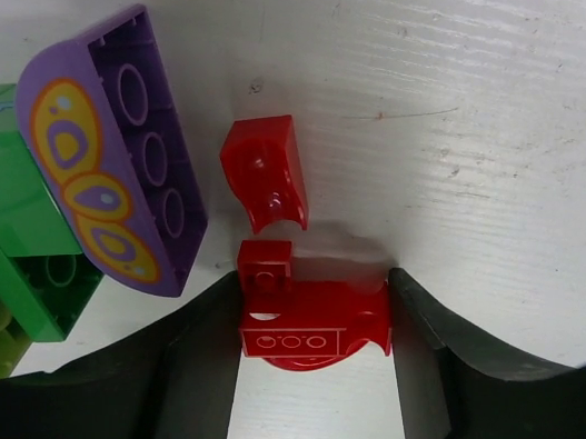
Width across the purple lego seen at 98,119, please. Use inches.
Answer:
The width of the purple lego seen at 98,119 is 1.3 in.
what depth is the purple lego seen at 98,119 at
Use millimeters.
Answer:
The estimated depth of the purple lego seen at 98,119 from the camera is 83 mm.
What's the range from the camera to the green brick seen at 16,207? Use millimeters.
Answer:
The depth of the green brick seen at 16,207 is 95 mm.
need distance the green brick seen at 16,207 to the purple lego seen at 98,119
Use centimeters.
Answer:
The straight-line distance between the green brick seen at 16,207 and the purple lego seen at 98,119 is 3.2 cm.
